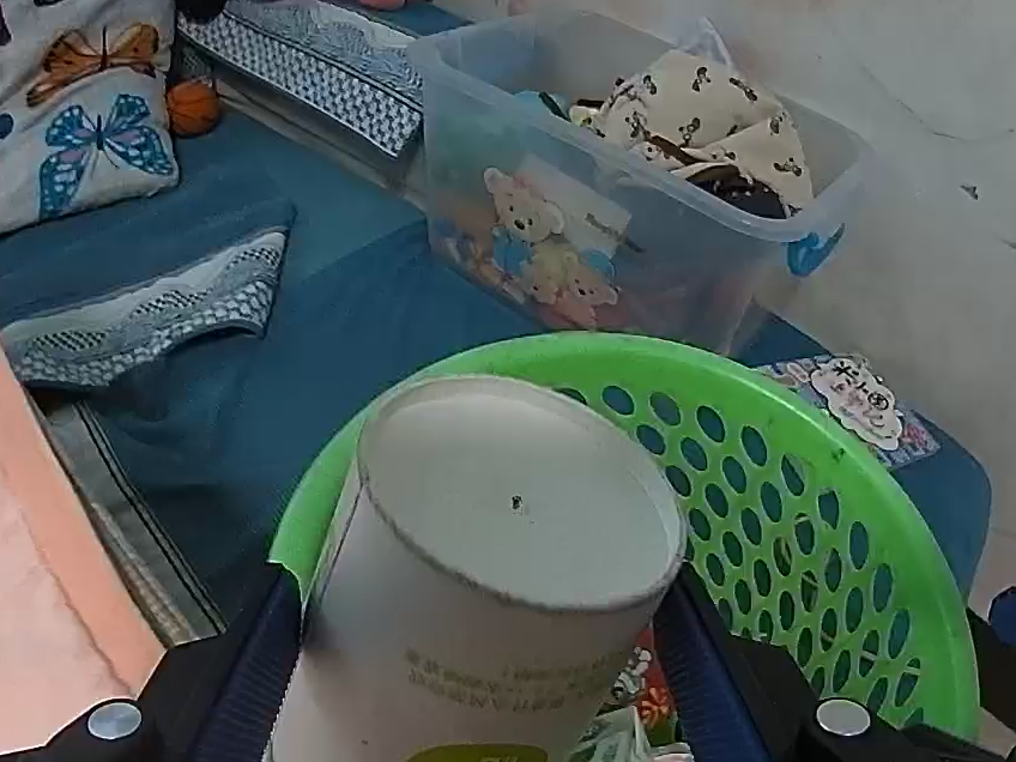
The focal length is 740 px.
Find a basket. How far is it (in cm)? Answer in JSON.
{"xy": [817, 557], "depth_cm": 31.3}
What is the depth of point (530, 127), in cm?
64.2
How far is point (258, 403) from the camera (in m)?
0.659
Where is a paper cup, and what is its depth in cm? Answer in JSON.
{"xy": [505, 546], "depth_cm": 9.9}
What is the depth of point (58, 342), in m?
0.678
